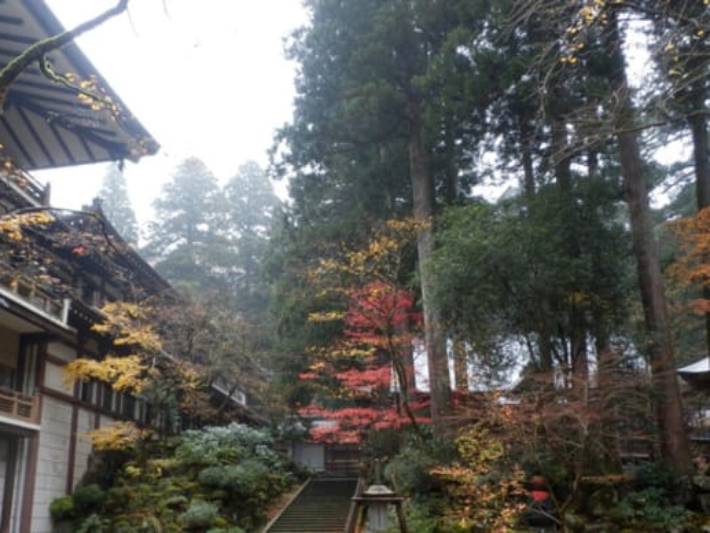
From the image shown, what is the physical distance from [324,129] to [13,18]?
10.00 metres

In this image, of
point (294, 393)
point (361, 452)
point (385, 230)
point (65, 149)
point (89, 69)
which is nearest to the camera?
point (89, 69)

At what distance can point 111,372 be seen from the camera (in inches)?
704

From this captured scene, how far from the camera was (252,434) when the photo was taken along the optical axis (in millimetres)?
21777

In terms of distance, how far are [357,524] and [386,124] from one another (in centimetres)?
1152

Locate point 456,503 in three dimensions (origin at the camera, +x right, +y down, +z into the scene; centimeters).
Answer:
(234, 546, 1523)

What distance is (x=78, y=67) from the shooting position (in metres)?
12.8

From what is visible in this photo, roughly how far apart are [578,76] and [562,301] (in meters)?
5.38

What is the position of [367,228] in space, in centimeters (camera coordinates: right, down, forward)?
(40, -125, 2188)

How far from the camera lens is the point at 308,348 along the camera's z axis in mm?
23136

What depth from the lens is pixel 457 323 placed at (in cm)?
1648

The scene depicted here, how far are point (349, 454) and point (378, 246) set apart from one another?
18129 millimetres

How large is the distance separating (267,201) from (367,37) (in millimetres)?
31210

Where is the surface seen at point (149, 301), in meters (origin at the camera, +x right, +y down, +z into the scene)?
(-7.07, 1.20, 22.42)

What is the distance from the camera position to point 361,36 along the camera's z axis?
19.2 meters

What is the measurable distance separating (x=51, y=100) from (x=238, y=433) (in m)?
11.8

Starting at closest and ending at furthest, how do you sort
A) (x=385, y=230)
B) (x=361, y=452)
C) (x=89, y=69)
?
(x=89, y=69) < (x=385, y=230) < (x=361, y=452)

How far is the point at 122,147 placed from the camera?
52.1 ft

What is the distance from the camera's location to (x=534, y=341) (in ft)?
55.0

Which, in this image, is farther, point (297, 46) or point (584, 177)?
point (297, 46)

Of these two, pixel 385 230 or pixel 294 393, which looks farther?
pixel 294 393

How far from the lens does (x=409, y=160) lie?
70.6 ft
